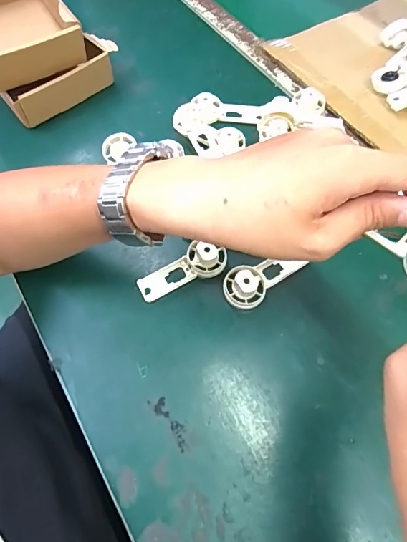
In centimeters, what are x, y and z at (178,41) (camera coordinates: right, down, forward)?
(-3.8, -33.6, 53.0)

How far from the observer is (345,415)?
384 mm

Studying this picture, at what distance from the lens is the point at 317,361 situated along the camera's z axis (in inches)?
15.46

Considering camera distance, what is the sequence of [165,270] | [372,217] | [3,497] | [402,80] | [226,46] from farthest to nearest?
[226,46], [402,80], [165,270], [3,497], [372,217]

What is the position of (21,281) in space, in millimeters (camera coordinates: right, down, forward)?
(-183, 5, 395)

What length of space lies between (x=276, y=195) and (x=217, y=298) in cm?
20.4

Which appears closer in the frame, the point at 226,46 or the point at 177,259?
the point at 177,259

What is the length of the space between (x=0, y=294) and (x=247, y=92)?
0.52 meters

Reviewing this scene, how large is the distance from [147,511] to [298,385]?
0.511ft

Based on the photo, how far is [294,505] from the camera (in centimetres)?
35.9

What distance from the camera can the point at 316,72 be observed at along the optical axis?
0.51m

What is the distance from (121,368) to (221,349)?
0.302 feet

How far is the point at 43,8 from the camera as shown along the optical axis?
0.48 meters

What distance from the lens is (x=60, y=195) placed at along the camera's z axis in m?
0.28

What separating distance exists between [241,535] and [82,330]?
203 millimetres

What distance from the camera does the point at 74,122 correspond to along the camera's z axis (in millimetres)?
500

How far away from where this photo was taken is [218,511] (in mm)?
356

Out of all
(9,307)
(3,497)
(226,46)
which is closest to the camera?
(3,497)

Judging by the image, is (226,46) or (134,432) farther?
(226,46)

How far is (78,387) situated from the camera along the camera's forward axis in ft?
1.25

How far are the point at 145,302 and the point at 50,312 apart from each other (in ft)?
0.30

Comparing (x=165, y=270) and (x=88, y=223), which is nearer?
(x=88, y=223)

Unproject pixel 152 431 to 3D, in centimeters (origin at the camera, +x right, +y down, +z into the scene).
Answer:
(-4.6, 12.7, 37.2)
